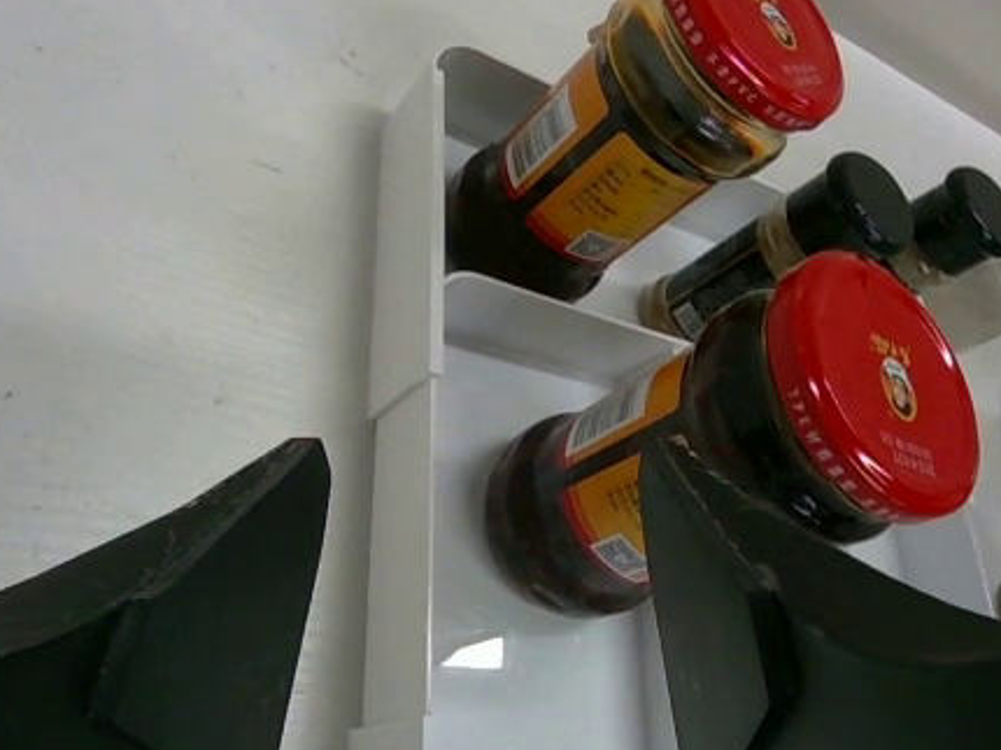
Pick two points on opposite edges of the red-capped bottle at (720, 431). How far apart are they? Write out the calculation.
True span ≈ 13.8 cm
Edges: (487, 501), (956, 362)
Span in pixels = √((956 − 487)² + (501 − 362)²) = 489 px
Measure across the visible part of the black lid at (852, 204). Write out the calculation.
True span ≈ 4.3 cm
Edges: (785, 204), (909, 204)
Span in pixels = 909 − 785 = 124 px
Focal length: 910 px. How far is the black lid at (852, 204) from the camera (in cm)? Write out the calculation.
Depth = focal length × true span / span in pixels = 910 × 4.3 / 124 = 31.6 cm
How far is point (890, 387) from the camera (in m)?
0.205
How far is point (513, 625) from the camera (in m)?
0.284
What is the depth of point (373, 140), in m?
0.339
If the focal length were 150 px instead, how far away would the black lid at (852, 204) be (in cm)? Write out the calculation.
Depth = focal length × true span / span in pixels = 150 × 4.3 / 124 = 5.2 cm
